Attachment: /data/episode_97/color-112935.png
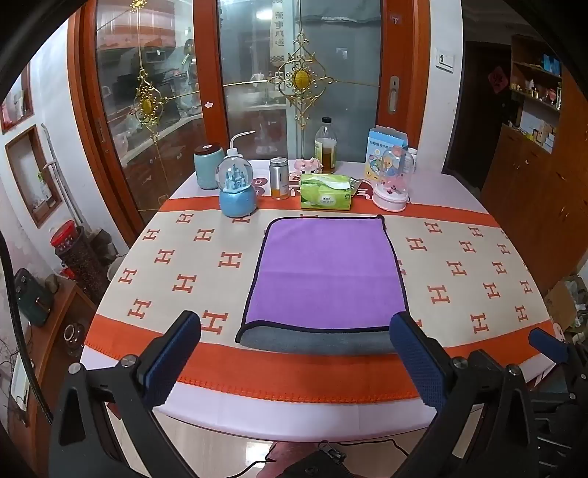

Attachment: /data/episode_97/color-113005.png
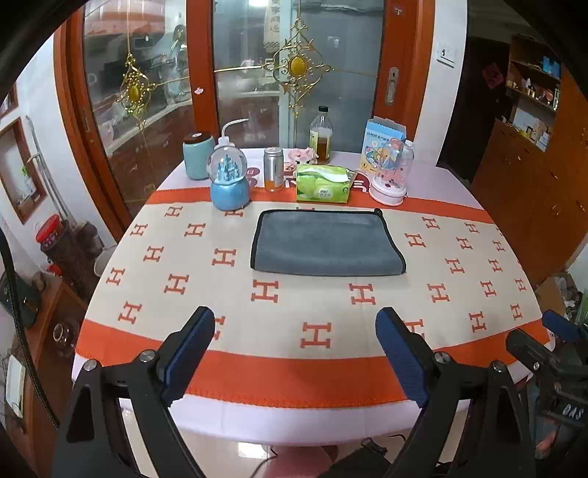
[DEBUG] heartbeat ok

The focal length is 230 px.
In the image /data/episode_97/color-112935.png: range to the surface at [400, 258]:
46.6cm
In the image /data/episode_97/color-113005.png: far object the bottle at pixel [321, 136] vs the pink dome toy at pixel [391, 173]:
the bottle
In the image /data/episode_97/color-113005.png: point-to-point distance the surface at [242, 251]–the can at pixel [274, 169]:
24.1cm
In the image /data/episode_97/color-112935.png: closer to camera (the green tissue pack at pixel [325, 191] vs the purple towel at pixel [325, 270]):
the purple towel
